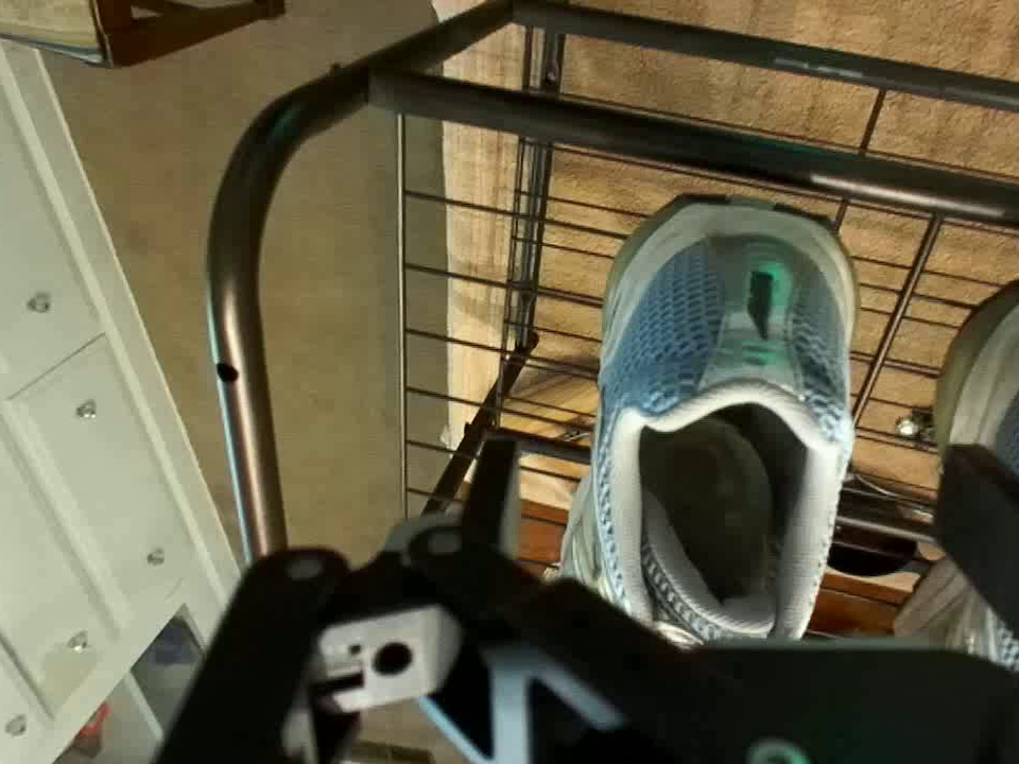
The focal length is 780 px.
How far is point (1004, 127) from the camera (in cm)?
51.0
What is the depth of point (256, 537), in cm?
26.2
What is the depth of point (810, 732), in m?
0.078
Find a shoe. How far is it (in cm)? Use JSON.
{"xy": [702, 518], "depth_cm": 27.7}
